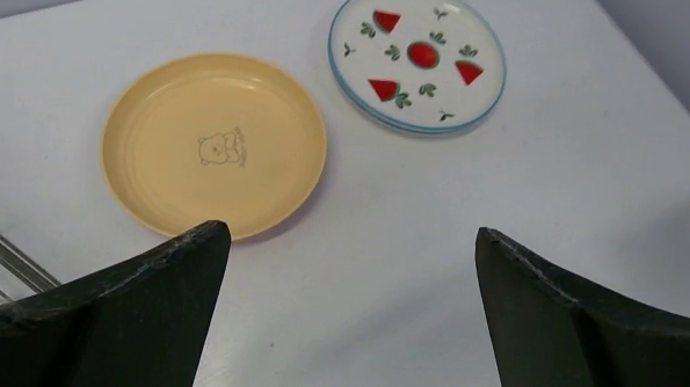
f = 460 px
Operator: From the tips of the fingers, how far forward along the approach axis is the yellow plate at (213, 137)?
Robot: 0.236 m
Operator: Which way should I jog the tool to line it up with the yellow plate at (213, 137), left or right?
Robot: Left
